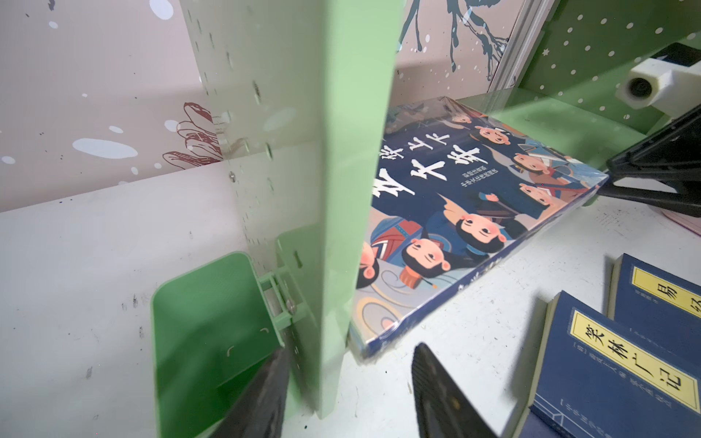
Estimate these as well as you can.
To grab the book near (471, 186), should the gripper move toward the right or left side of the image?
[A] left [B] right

B

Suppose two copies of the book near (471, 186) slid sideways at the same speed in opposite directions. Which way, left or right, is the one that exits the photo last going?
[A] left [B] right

A

